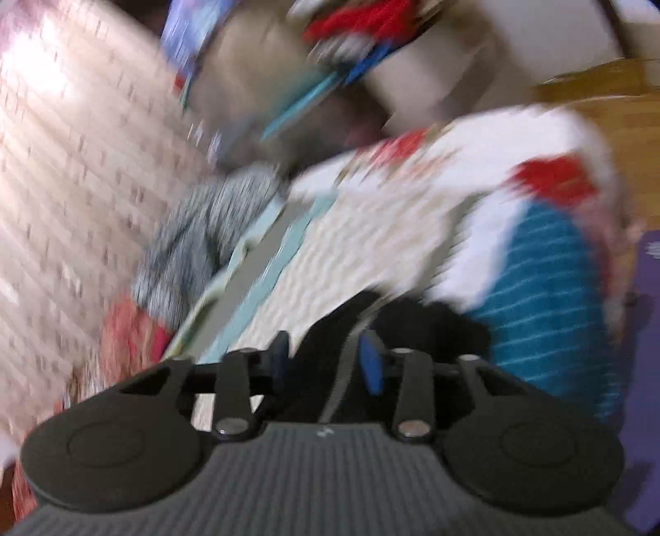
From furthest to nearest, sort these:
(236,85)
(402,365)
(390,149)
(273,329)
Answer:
(236,85)
(390,149)
(273,329)
(402,365)

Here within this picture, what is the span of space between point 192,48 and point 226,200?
1.486 feet

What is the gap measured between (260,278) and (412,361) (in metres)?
0.530

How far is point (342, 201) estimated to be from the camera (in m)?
0.513

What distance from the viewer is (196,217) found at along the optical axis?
893 mm

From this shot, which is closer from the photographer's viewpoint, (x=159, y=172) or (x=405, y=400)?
(x=405, y=400)

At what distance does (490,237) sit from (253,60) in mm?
667

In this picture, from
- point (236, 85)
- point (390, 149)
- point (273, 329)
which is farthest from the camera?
point (236, 85)

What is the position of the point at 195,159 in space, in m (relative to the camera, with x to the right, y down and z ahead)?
(-0.621, -0.516, 1.347)

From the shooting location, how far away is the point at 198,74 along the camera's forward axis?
0.719 meters

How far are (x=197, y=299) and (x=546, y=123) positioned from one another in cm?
85.0

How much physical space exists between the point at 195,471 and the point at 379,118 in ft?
2.381

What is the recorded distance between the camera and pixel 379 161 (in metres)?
0.519

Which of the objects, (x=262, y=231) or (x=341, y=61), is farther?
(x=262, y=231)

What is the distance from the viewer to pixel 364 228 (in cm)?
40.0

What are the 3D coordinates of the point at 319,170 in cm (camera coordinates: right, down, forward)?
(-0.9, -24.0, 75.4)

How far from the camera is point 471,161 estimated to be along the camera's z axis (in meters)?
0.313

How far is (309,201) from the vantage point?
0.644 m

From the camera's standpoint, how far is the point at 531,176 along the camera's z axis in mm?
234

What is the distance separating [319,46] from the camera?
0.481m

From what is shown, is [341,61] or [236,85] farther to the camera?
[236,85]

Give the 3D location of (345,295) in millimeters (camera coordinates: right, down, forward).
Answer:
(25, 33, 339)

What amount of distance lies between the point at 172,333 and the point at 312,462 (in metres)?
0.823
